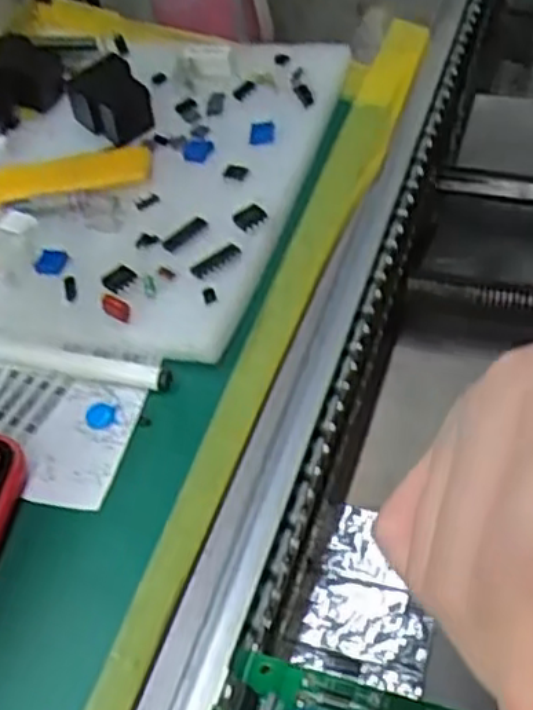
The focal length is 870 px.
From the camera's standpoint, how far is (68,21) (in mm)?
436

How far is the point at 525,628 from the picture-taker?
0.144 meters

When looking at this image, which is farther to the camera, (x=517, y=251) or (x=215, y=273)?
(x=517, y=251)

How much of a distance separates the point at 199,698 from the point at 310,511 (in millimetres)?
75

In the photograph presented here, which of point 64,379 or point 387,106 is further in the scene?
point 387,106

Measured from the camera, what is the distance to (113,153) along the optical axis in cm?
36.7

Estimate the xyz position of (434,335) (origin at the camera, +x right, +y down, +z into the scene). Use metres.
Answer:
(0.083, -0.009, 0.440)

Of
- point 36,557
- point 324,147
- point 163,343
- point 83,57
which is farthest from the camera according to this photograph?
point 83,57

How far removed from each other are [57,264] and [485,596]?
22.7 centimetres

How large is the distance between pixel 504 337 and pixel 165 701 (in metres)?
0.265

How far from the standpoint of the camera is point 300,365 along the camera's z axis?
1.013 feet

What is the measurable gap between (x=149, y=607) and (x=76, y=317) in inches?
4.65

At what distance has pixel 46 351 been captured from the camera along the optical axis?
1.019 ft

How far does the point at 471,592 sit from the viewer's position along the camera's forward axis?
151mm

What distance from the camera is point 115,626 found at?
9.68 inches

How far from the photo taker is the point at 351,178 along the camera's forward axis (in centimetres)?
35.5

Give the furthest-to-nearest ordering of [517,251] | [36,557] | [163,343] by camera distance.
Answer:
[517,251] > [163,343] > [36,557]

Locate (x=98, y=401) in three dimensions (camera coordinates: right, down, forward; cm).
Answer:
(-5.9, 1.6, 30.0)

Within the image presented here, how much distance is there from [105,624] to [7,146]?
22.7cm

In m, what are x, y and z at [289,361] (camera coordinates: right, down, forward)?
(0.008, 0.002, 0.307)

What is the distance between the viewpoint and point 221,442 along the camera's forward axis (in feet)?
0.912

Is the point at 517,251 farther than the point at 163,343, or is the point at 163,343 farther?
the point at 517,251

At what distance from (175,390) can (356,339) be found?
0.241 feet
